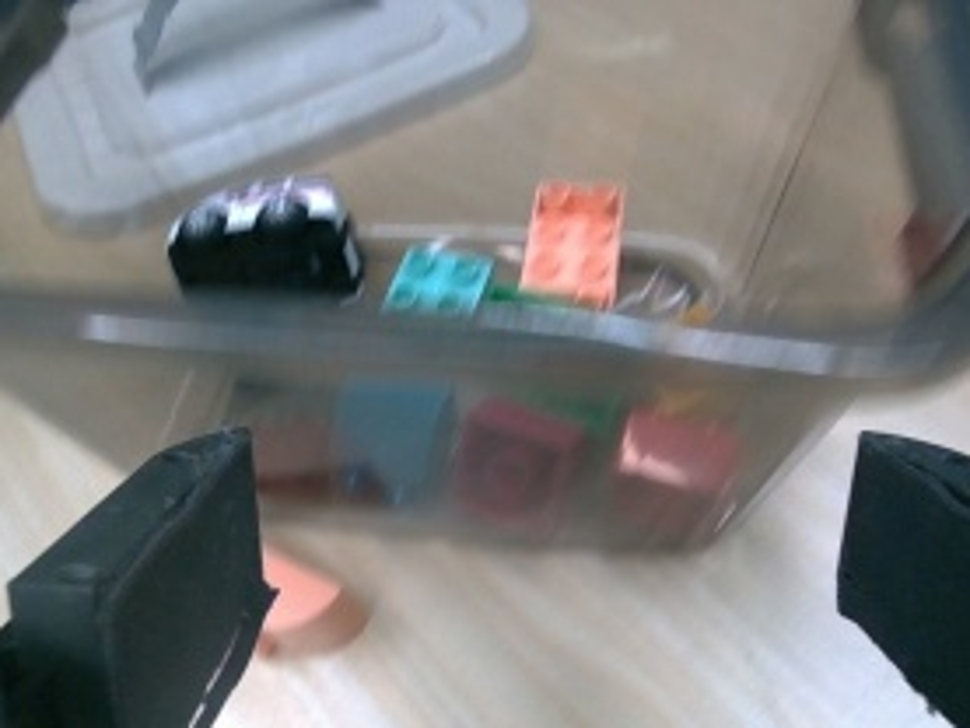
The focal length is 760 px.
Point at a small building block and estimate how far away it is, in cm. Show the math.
Location: (572, 250)
Edges: (528, 242), (619, 249)
Apparent size = sqrt((619 - 528)^2 + (249 - 242)^2) = 91 px
True size: about 3.1 cm
Distance from the camera = focal length * true size / apparent size = 760 * 3.1 / 91 = 25.9 cm
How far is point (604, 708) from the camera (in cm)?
21.0
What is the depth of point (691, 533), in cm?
22.8
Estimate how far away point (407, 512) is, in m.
0.235
